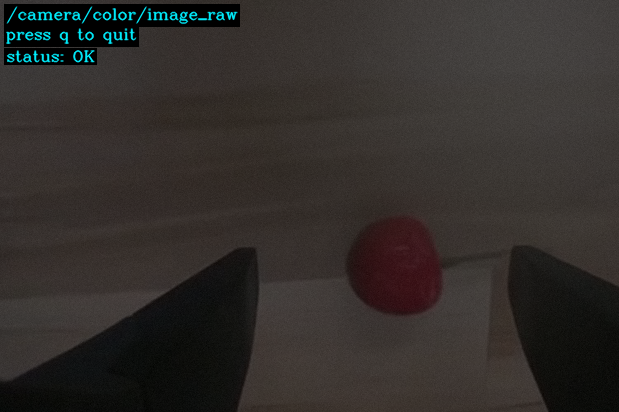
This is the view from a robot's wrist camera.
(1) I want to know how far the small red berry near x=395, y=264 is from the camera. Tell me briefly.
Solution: Somewhere near 12 centimetres.
